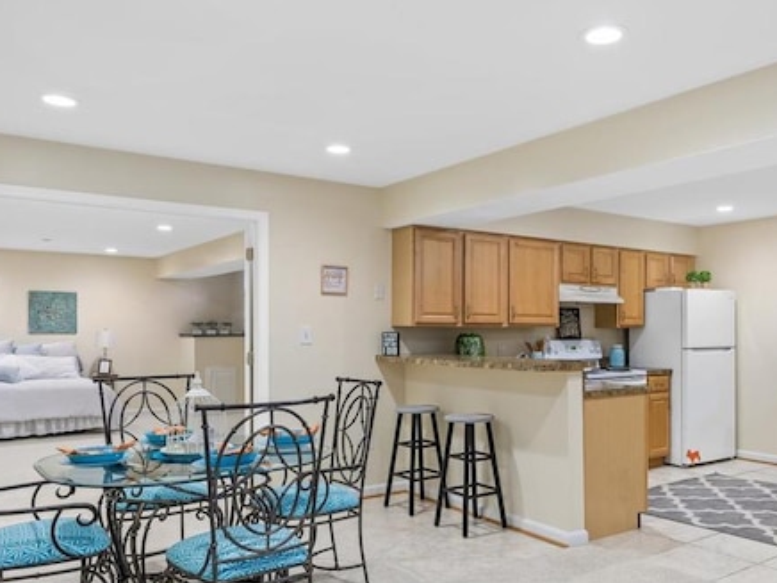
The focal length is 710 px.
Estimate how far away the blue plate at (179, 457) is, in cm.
276.4
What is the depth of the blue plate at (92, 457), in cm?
279.9
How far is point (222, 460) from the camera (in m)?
2.711
